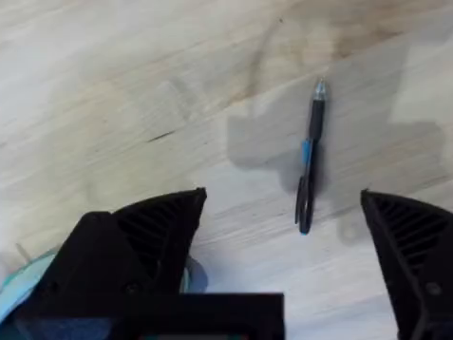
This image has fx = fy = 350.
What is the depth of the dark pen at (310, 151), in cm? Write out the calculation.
True size ≈ 14.3 cm
Edges: (300, 231), (320, 79)
Apparent size = √((320 - 300)² + (231 - 79)²) = 153 px
Depth = focal length × true size / apparent size = 350 × 14.3 / 153 = 32.7 cm
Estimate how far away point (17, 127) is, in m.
0.354
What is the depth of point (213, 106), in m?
0.324
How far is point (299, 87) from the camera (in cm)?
31.1
